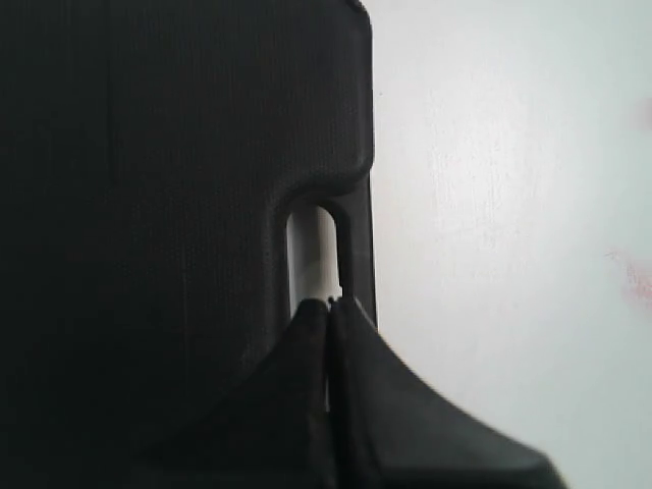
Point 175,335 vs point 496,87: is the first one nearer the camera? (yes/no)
Yes
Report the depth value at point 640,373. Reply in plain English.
Relative to the camera, point 640,373 sits at a depth of 280 millimetres.
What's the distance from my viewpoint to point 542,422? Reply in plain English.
The distance between the lens and point 542,422 is 270 millimetres.
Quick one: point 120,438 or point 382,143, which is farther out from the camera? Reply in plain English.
Comparing how far point 382,143 and point 120,438 are from the camera, the farther is point 382,143.
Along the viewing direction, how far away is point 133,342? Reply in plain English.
The distance between the lens and point 133,342 is 181 millimetres.
